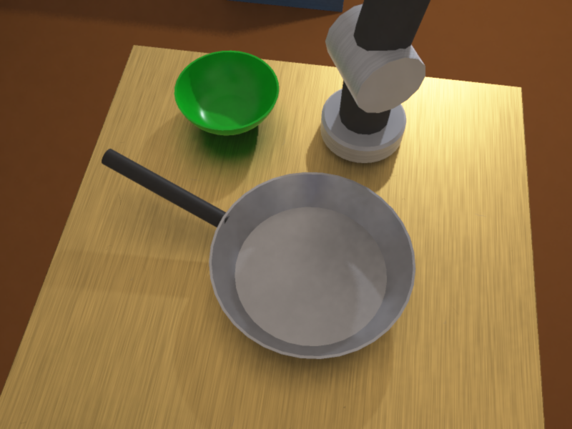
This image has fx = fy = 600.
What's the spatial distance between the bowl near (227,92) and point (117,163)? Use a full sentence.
The bowl near (227,92) and point (117,163) are 22.0 centimeters apart.
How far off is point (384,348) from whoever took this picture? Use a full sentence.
The camera is separated from point (384,348) by 68.7 centimeters.
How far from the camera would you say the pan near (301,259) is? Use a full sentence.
The pan near (301,259) sits 73.9 centimeters from the camera.
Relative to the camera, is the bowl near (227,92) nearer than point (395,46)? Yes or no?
no
